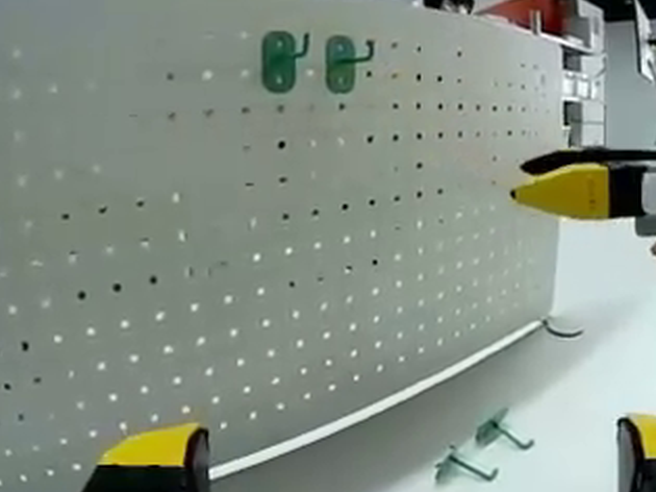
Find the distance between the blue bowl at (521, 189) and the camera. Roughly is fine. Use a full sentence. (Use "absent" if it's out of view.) absent
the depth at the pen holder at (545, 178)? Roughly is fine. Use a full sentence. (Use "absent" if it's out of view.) absent
Tell me how far into the scene the white pegboard mounting plate at (175, 238) sits, measured from the camera. Roughly is fine. Use a full sentence. (Use "absent" if it's out of view.) Along the camera's viewing axis, the white pegboard mounting plate at (175, 238) is 28 cm out.
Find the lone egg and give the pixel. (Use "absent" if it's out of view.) absent
Kindly provide the distance between point (417, 486) and point (432, 322). Roughly is fine. Use a full sentence. A straight line from point (417, 486) to point (432, 322) would be 17 cm long.
How far is point (155, 326) from me, looking through this camera? Roughly is fine. Use a full sentence. Measured from the camera, point (155, 326) is 29 cm away.
